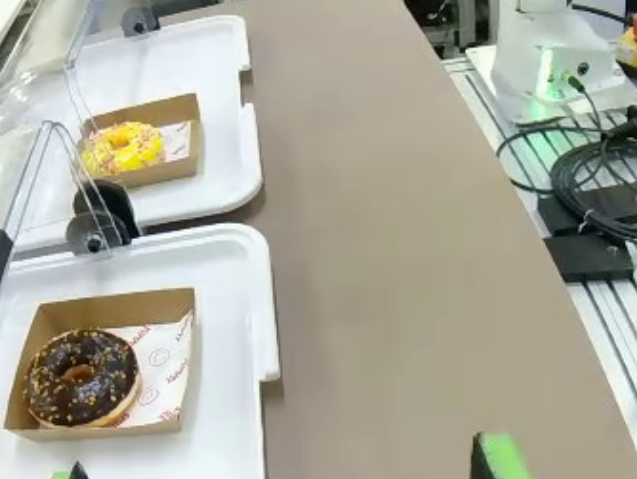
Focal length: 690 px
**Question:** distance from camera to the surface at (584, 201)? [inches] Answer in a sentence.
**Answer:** The distance from the camera to the surface at (584, 201) is 32.3 inches.

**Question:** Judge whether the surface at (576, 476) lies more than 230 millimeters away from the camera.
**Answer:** Yes

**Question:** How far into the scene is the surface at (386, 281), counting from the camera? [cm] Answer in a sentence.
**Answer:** From the viewpoint of this photo, the surface at (386, 281) is 58.6 centimeters away.

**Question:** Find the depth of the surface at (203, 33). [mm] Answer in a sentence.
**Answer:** Measured from the camera, the surface at (203, 33) is 974 millimeters away.

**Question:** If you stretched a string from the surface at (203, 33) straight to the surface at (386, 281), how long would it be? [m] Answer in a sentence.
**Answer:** The actual distance between the surface at (203, 33) and the surface at (386, 281) is close to 0.560 meters.

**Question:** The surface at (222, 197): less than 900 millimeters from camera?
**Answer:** Yes

